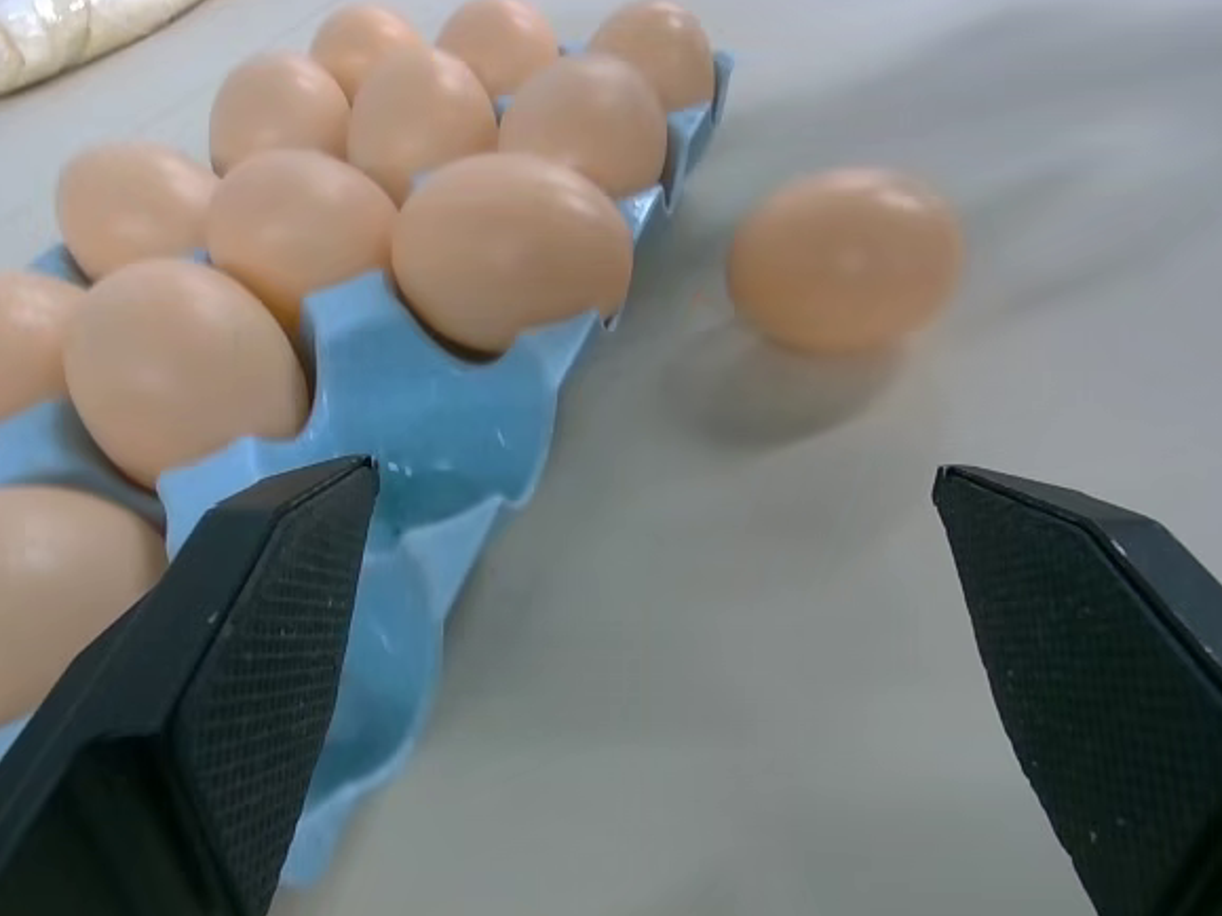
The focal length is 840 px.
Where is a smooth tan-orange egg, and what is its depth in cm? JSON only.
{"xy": [180, 364], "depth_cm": 14.6}
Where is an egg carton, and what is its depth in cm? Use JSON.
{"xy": [456, 431], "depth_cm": 16.4}
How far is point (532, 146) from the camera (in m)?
0.194
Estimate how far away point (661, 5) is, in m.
0.223
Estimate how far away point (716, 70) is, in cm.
23.2
